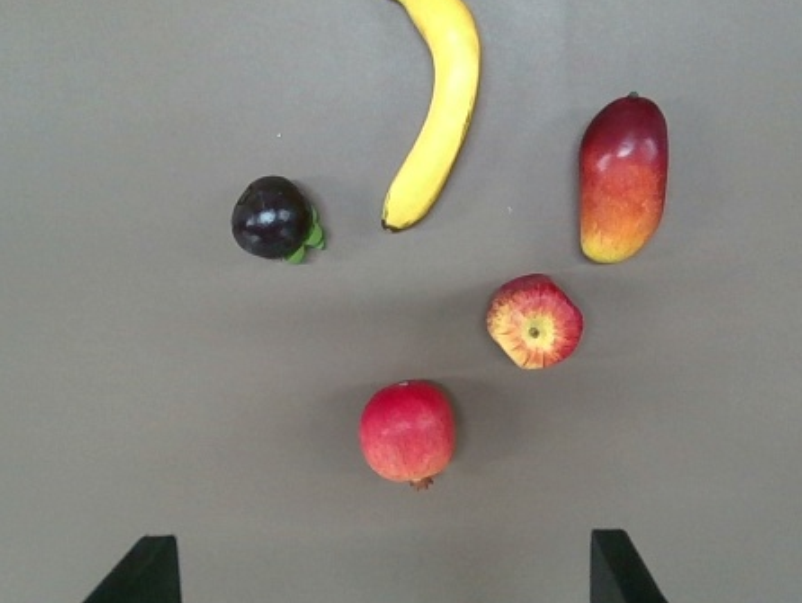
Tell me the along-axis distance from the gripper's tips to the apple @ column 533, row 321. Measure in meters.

0.345 m

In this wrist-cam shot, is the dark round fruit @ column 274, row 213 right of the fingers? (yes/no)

no

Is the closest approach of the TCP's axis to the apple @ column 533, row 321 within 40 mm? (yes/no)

no

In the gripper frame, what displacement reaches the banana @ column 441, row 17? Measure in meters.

right: 0.015 m, up: 0.222 m, forward: 0.349 m

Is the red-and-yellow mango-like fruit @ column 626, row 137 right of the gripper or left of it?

right

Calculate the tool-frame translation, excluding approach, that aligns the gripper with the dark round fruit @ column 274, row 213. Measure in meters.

left: 0.107 m, up: 0.084 m

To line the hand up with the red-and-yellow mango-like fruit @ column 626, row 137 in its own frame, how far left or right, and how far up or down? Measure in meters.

right: 0.143 m, up: 0.135 m

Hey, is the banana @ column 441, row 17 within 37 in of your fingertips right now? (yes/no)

yes

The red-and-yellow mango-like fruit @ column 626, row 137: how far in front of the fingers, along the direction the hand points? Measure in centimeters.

32.8 cm

